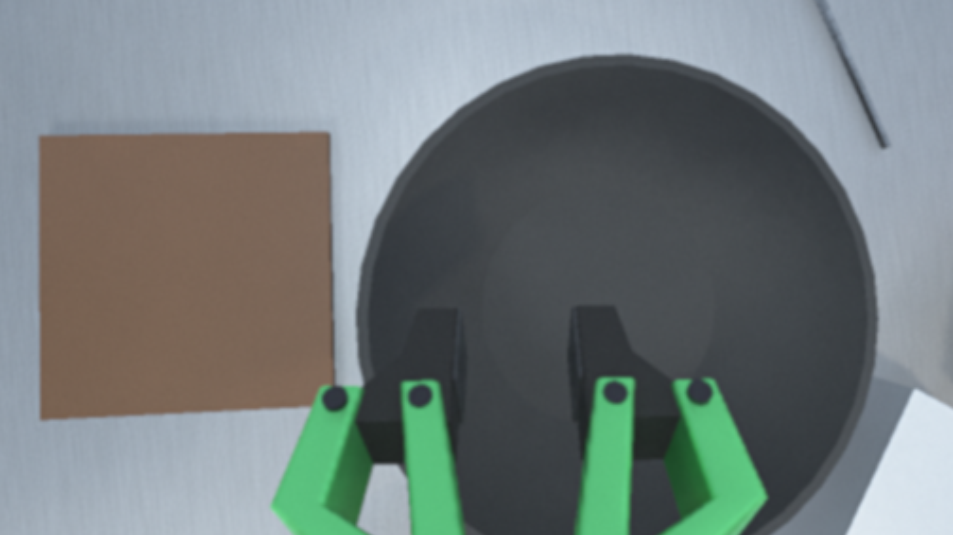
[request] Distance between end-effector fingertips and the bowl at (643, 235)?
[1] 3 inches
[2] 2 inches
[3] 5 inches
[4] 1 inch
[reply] 1
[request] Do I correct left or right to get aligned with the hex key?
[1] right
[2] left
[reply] 1
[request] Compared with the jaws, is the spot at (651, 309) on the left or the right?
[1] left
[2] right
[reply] 2
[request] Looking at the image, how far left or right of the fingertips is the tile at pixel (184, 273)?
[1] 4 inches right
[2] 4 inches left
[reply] 2
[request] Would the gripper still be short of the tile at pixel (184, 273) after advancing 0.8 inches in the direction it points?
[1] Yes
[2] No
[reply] 1
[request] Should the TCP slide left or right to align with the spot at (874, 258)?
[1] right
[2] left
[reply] 1
